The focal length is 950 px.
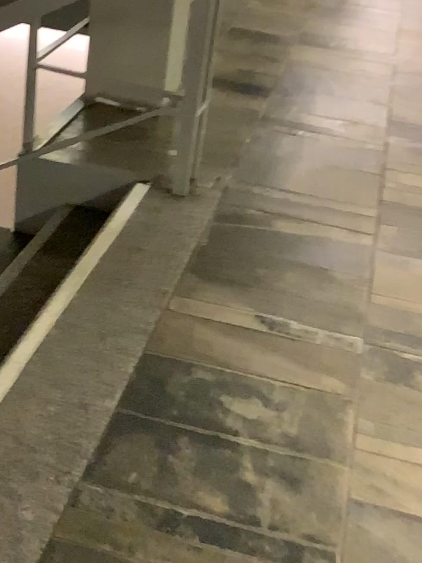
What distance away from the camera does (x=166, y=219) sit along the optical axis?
3.31m

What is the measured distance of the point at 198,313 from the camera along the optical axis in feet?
9.15

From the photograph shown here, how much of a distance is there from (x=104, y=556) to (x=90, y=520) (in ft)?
0.34

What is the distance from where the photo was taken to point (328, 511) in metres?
2.15

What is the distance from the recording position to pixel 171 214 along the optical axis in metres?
3.35

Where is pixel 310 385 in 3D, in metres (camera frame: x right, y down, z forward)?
(0.26, 0.28, 2.56)

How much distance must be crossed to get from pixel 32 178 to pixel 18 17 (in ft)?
2.13

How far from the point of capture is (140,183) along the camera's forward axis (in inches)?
139

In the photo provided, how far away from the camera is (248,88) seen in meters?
4.72

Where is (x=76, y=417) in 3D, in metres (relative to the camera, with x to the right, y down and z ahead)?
(-0.32, 0.33, 2.30)

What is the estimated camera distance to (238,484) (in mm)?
2184

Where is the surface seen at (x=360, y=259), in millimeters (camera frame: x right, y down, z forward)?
(502, -75, 3226)

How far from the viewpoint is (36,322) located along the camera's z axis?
8.81 ft

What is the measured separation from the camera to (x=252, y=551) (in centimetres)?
201
